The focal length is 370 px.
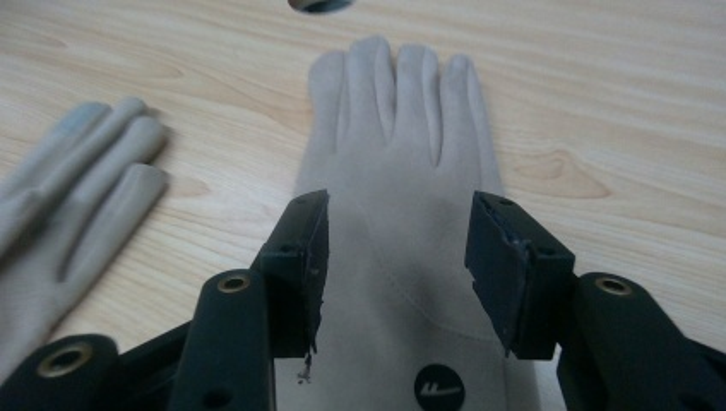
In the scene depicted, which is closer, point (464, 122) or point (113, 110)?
point (464, 122)

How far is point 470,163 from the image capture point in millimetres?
142

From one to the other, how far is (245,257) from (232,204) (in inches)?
1.11

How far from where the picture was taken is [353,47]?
20.1 centimetres

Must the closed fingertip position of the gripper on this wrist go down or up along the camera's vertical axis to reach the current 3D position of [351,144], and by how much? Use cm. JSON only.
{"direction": "up", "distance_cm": 3.2}

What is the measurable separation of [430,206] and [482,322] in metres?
0.042

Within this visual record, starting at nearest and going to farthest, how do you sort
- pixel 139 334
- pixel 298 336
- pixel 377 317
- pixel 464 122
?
pixel 298 336, pixel 377 317, pixel 139 334, pixel 464 122

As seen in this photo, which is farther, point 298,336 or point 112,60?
point 112,60

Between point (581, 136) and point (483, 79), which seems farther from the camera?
point (483, 79)

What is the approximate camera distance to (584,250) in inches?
5.57

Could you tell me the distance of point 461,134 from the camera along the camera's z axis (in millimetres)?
153

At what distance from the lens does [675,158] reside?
161mm

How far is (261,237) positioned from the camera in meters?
0.156

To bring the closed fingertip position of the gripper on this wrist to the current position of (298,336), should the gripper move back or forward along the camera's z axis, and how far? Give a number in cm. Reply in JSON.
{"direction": "back", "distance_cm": 4.4}

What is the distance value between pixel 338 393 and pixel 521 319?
53 millimetres

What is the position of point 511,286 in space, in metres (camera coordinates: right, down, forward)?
(0.029, 0.016, 0.073)

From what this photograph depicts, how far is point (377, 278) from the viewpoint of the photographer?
11.3 centimetres

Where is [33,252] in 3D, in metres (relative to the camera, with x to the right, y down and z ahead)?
(-0.124, 0.018, 0.139)

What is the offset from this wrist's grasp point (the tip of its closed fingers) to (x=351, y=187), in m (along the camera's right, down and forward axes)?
(-0.013, -0.013, 0.028)

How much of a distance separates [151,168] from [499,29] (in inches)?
8.00

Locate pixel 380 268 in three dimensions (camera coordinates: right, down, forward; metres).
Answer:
(0.006, 0.019, 0.115)

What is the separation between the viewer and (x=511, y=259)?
0.074 metres

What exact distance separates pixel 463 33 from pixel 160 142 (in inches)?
7.00

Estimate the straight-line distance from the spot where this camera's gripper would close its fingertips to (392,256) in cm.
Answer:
1.0

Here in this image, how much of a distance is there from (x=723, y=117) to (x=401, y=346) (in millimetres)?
189

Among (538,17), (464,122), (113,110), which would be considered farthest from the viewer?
(538,17)

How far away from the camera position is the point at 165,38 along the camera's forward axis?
240 millimetres
